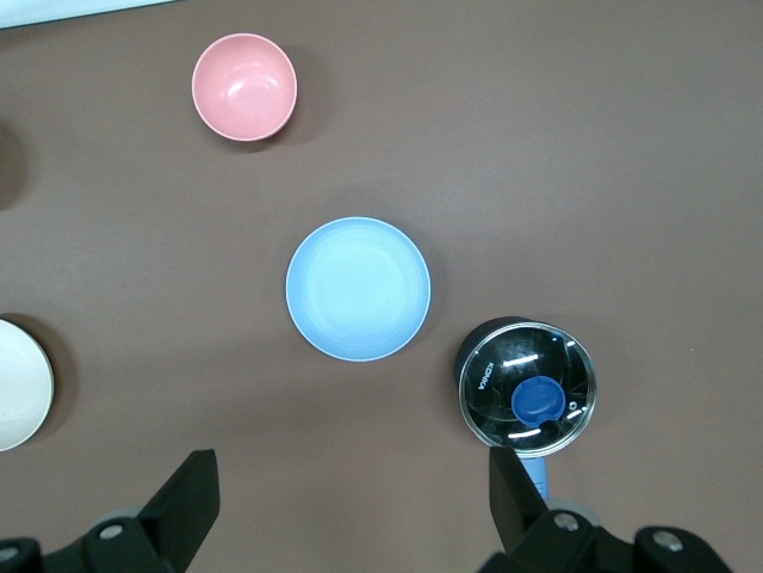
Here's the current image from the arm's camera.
In the real world, how wide is the blue plate in centimetres? Return JSON.
Answer:
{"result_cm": 20}
